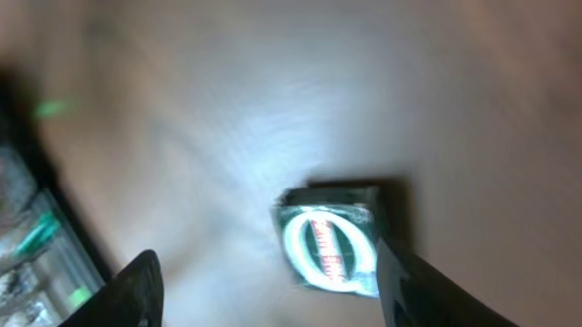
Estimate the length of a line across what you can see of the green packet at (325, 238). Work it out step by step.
Physical span ≈ 6.7 cm
Edge pixels: (325, 188), (326, 289)
Apparent span = √((326 − 325)² + (289 − 188)²) = 101 px
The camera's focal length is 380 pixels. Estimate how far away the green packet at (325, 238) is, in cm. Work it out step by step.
Distance from the camera = focal length × physical span ÷ apparent span = 380 × 6.7 ÷ 101 = 25.2 cm
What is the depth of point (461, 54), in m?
0.197
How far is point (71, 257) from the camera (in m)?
0.404
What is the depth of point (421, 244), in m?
0.227
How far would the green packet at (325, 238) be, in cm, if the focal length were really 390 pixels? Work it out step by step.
Distance from the camera = focal length × physical span ÷ apparent span = 390 × 6.7 ÷ 101 = 25.9 cm
